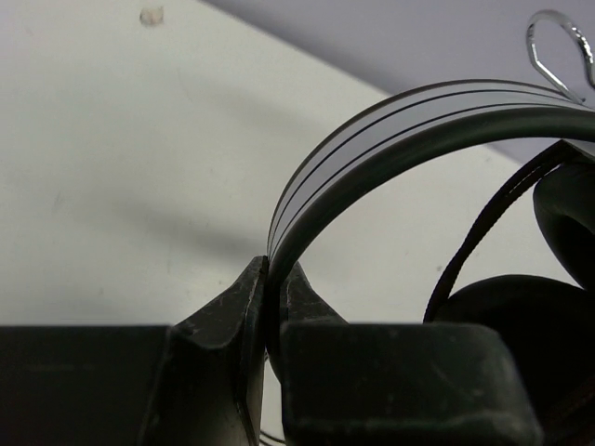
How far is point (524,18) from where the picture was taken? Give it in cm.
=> ~37.5 cm
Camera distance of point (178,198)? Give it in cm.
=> ~38.4 cm
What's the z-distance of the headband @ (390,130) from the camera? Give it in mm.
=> ~109 mm
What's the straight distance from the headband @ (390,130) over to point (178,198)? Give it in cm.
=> ~31.2 cm
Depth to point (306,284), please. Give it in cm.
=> ~11.2 cm
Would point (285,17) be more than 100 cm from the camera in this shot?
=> no
